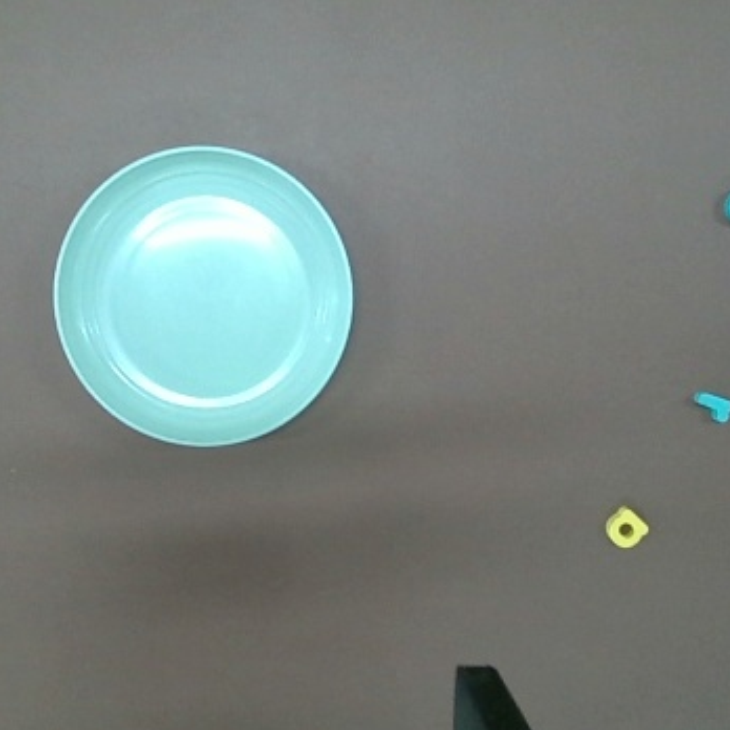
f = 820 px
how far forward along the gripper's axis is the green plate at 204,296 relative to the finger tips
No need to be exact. Roughly 16 inches.
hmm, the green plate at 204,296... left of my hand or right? Left.
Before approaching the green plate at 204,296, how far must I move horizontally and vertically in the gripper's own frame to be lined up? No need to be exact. Left 1 inch / up 3 inches.
